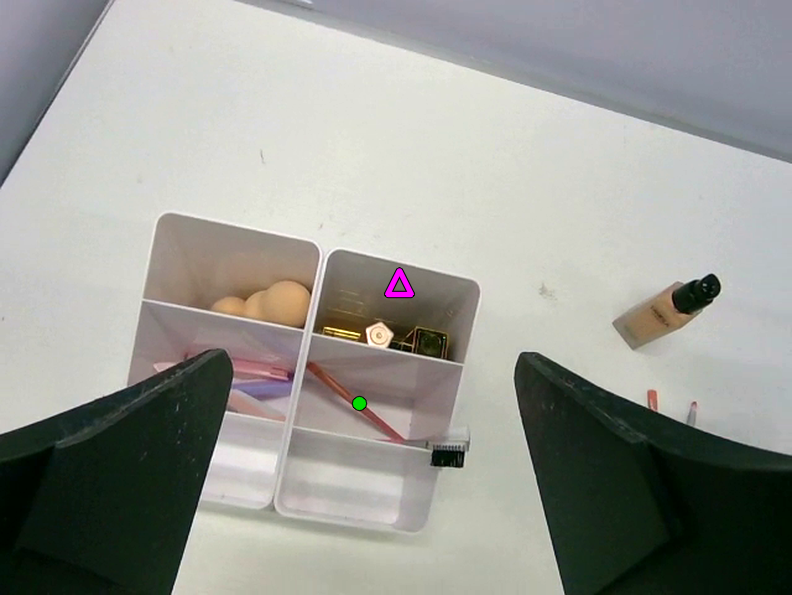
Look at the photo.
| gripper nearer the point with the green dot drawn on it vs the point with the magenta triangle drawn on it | the point with the magenta triangle drawn on it |
